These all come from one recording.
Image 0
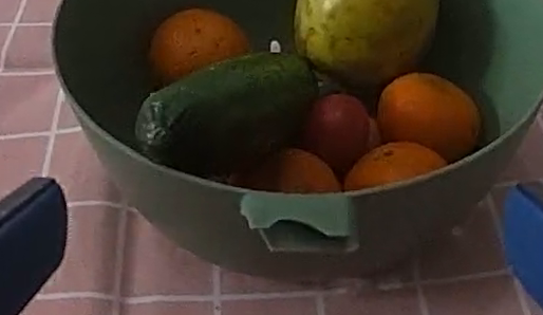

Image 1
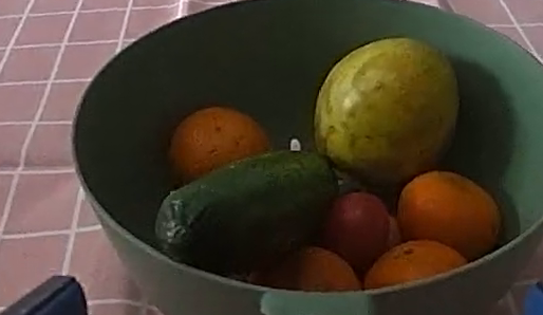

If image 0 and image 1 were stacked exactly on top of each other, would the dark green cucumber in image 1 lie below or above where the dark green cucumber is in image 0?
below
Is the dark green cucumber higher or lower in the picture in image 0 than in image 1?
higher
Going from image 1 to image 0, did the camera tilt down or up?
down
